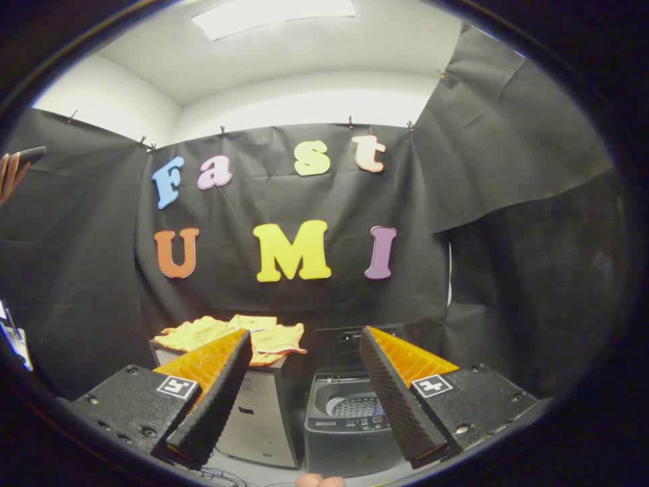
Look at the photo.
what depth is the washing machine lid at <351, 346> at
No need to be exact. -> 63cm
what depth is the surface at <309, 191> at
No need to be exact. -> 107cm
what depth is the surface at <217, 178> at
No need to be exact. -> 106cm
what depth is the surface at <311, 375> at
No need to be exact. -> 65cm
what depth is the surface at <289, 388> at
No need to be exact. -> 45cm
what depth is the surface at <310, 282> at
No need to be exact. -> 103cm
